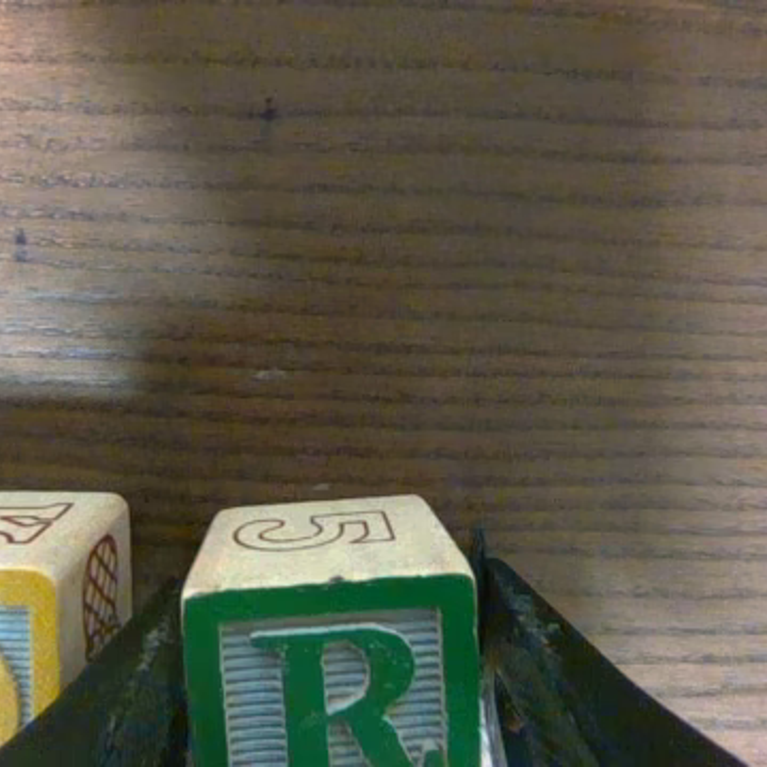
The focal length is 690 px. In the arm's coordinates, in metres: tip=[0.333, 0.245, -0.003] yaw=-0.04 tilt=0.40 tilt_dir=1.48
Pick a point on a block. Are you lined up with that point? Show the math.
Block: pixel (331, 635)
Where the gripper would land: (320, 634)
Error right in the picture ≈ 0.001 m
Error up in the picture ≈ 0.009 m
Picture right, in the arm's axes = (cos(yaw), sin(yaw)) = (cos(-0.04), sin(-0.04)) = (0.999, -0.040)
Picture up, in the arm's axes = (-sin(yaw), cos(yaw)) = (0.040, 0.999)
Move = error right × picture right + error up × picture up = 0.001 × (0.999, -0.040) + 0.009 × (0.040, 0.999) = (0.001, 0.009) m
Target = tip + move = (0.333, 0.245) + (0.001, 0.009) = (0.334, 0.254) m
Distance to move = √(0.001² + 0.009²) = 0.009 m
Lined up (within 0.02 m)? 0.009 < 0.02, so yes
